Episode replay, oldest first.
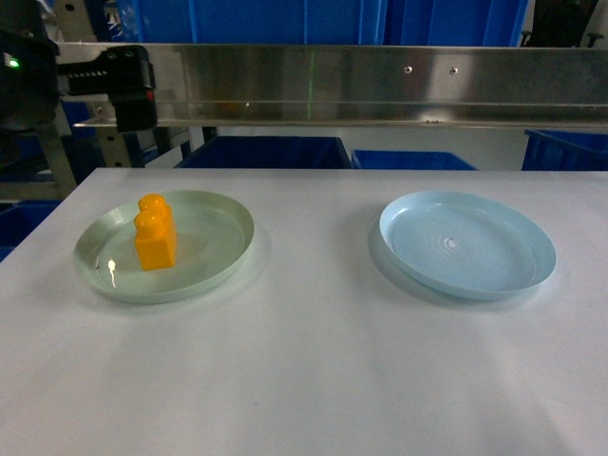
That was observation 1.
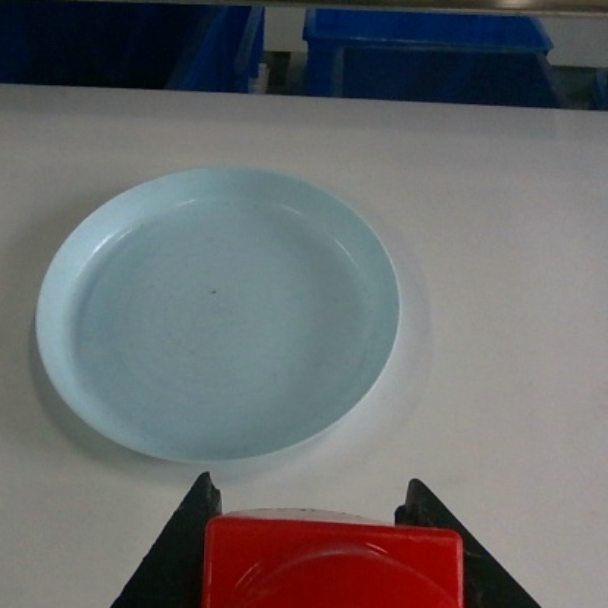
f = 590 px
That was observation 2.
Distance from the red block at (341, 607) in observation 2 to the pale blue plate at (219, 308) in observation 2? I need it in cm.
25.6 cm
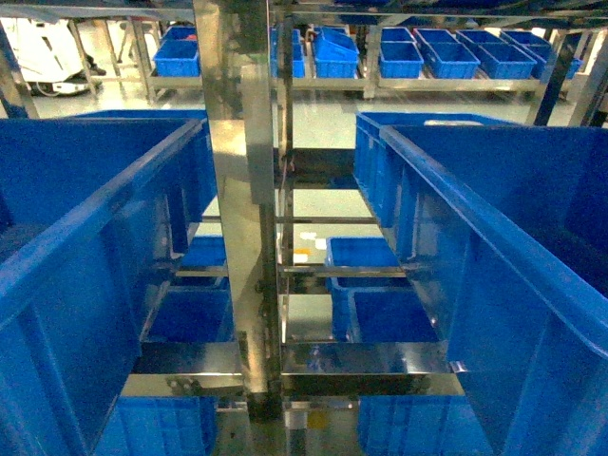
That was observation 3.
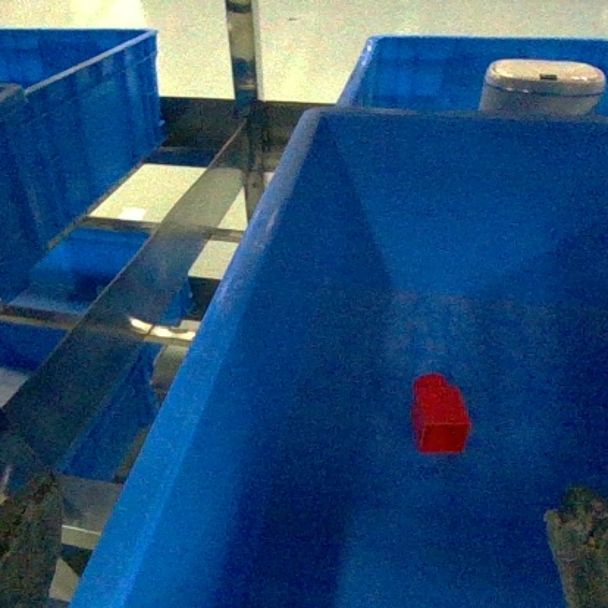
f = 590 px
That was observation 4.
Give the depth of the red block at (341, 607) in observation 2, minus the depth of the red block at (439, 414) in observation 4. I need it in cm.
-34.8 cm
